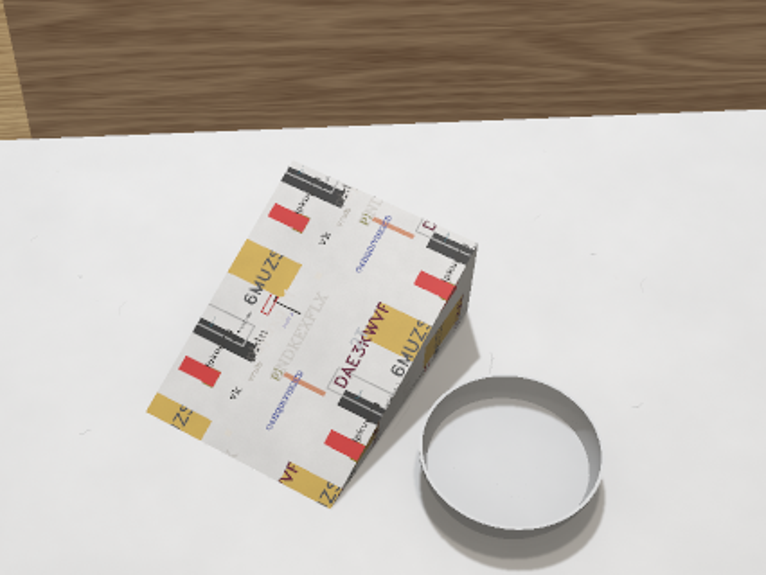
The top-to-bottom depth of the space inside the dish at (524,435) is 1.7 centimeters.
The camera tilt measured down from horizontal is 51°.
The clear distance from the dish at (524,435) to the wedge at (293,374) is 2.1 centimeters.
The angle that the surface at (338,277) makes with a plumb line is 69°.
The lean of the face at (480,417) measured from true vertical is 90°.
